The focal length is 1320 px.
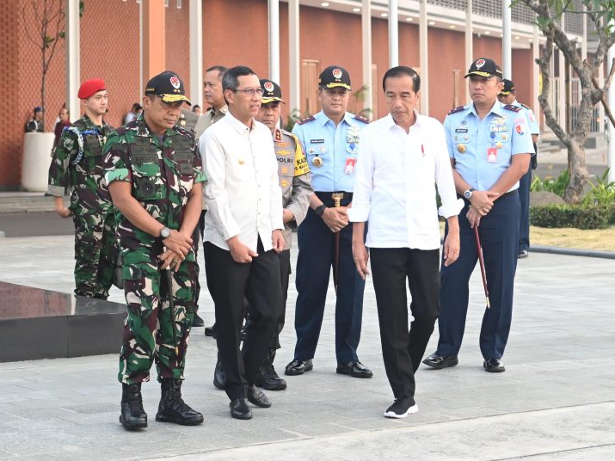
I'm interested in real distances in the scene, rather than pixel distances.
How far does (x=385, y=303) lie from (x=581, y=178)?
12.9 meters

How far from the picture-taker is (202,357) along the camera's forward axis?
896 cm

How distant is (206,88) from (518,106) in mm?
2353

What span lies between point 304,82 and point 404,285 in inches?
1200

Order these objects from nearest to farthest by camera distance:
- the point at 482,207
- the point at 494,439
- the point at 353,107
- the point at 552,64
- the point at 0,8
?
1. the point at 494,439
2. the point at 482,207
3. the point at 0,8
4. the point at 353,107
5. the point at 552,64

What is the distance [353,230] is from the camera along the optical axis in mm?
7278

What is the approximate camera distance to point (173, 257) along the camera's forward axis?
660 cm

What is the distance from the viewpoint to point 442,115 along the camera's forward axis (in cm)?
4771

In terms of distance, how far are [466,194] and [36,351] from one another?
3.02m

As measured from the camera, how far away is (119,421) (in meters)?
6.80

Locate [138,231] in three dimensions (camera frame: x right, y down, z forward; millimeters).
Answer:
(-851, 6, 6618)

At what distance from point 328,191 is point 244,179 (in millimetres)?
1354

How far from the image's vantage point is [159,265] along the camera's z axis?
6.66 metres

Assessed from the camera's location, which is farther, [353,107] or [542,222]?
[353,107]

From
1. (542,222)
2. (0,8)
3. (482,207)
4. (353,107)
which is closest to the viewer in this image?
(482,207)

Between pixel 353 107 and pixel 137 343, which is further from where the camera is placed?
pixel 353 107

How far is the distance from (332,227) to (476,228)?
3.36ft

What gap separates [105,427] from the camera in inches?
262

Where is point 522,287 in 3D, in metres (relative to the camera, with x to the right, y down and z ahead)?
(2.09, 0.56, 12.83)

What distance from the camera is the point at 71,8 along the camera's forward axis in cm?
2566

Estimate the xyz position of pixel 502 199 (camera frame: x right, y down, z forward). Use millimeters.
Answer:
(1268, -204, 8567)

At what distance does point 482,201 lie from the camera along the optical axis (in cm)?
839

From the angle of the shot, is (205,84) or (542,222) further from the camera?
(542,222)
